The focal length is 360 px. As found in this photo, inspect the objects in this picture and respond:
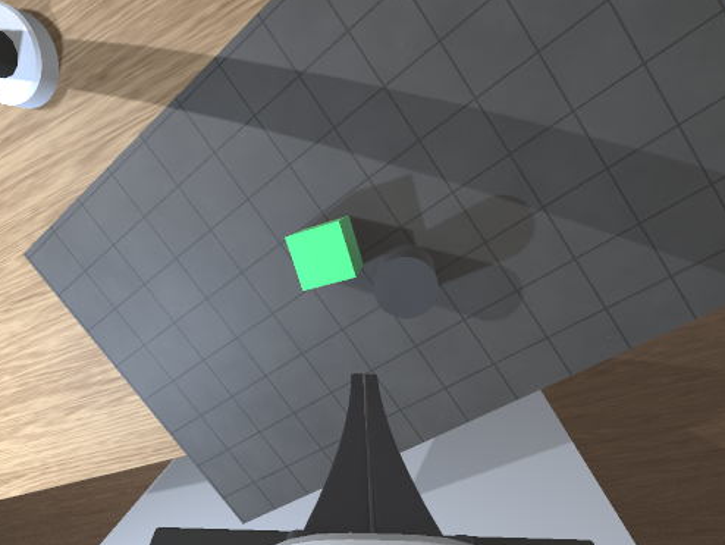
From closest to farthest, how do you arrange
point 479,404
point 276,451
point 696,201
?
point 696,201 < point 479,404 < point 276,451

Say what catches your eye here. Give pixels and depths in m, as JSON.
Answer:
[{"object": "block", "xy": [325, 253], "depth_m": 0.304}]

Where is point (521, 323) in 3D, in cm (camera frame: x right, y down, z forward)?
(14.9, 5.0, 34.8)

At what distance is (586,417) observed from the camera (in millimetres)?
1086

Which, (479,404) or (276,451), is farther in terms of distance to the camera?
(276,451)

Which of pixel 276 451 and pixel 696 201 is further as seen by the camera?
pixel 276 451

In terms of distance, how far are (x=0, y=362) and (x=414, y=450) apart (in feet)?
2.42

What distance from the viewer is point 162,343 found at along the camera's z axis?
0.41 metres

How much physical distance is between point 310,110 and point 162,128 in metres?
0.15

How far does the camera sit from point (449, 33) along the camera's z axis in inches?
11.76

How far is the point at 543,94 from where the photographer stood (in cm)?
30.1

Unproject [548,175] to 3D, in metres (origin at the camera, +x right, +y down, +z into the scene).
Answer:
(0.155, -0.081, 0.315)

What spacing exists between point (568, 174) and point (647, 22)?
0.11 meters

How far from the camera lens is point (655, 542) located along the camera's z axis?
115.4 centimetres

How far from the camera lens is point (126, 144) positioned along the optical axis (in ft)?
1.17

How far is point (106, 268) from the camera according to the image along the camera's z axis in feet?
1.29

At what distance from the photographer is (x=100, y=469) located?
47.2cm

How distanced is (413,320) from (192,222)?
0.25 metres
